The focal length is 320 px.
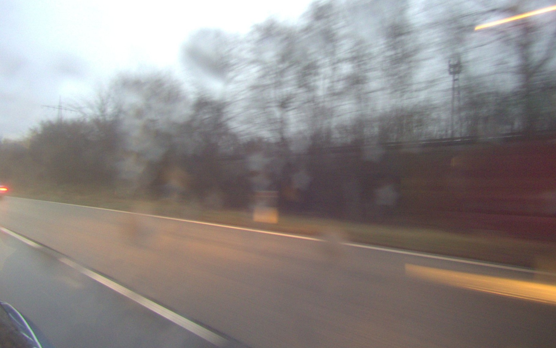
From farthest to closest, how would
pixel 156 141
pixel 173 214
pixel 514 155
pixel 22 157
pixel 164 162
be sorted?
pixel 22 157 → pixel 164 162 → pixel 156 141 → pixel 173 214 → pixel 514 155

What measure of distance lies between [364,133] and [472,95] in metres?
4.85

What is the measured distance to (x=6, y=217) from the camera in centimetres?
1218

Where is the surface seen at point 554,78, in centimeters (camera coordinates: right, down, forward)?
(774, -259, 876)

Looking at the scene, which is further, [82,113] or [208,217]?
[82,113]

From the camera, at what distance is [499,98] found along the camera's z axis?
13.5m

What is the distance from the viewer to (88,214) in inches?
486

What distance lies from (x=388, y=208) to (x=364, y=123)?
3.54 m

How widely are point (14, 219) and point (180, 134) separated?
34.4 feet

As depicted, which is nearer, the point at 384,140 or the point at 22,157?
the point at 384,140

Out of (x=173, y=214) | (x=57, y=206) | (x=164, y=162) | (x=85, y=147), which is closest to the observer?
(x=173, y=214)

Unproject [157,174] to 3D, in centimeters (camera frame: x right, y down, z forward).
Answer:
(-943, 3, 2479)

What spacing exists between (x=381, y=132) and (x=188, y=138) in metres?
12.2

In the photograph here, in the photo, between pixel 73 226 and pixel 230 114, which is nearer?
pixel 73 226

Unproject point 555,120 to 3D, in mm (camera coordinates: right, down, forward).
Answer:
(7800, -1462, 8812)

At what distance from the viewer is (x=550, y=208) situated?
8.74 m

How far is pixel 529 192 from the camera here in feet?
29.5

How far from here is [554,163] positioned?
871cm

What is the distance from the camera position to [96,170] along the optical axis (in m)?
28.8

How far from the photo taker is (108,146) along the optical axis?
29.7 meters

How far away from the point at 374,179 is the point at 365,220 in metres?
1.71

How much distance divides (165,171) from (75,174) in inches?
494

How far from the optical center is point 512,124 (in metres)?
10.7
